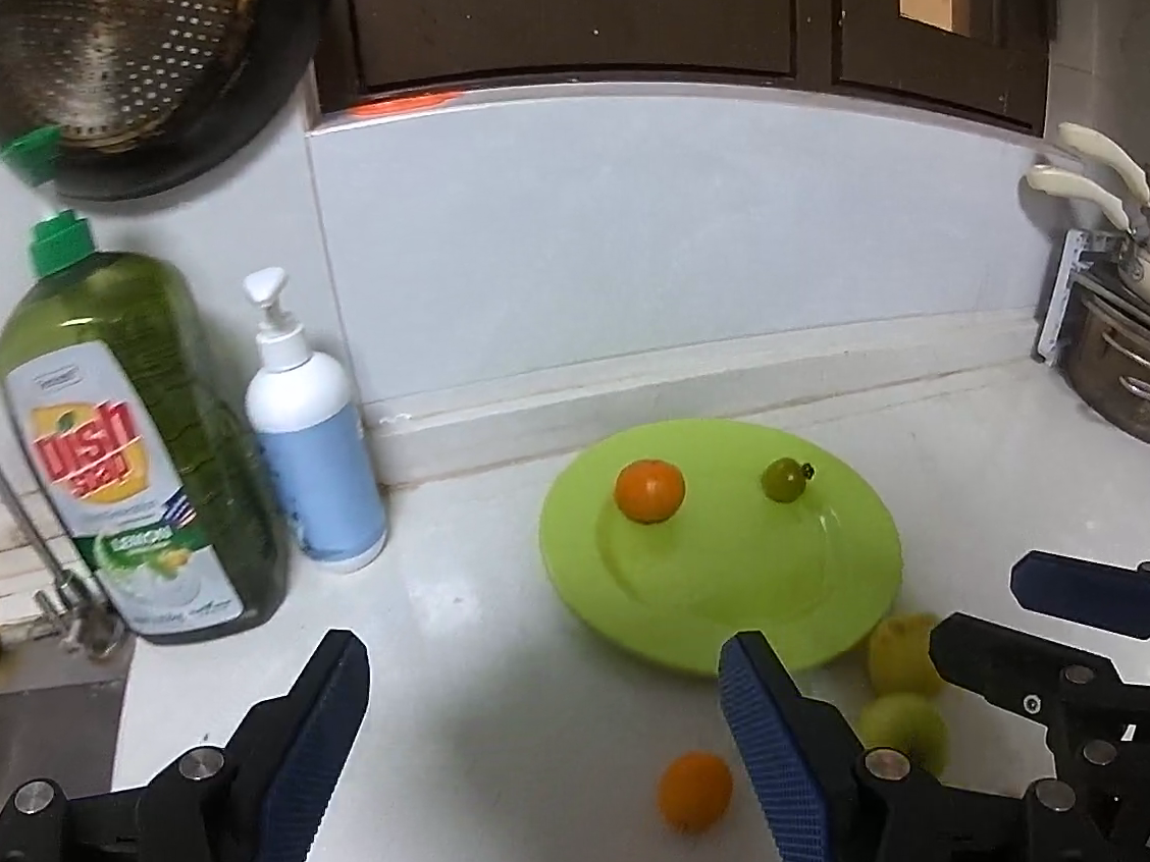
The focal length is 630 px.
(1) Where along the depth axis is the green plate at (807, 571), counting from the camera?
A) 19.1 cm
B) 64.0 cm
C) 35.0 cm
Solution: C
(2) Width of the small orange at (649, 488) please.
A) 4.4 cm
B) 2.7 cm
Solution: A
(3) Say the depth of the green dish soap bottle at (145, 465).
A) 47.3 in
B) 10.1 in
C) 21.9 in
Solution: B
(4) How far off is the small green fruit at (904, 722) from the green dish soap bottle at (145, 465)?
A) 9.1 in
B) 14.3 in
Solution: B
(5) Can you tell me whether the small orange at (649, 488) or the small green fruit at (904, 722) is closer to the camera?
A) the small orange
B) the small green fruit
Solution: B
